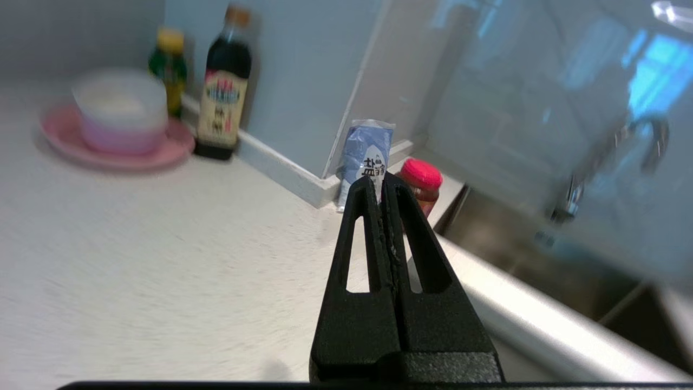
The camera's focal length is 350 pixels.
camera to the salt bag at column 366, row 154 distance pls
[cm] 56.3cm
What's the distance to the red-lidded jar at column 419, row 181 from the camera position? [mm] 543mm
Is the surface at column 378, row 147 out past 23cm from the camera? yes
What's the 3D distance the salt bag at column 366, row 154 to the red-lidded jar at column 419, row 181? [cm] 9.5cm
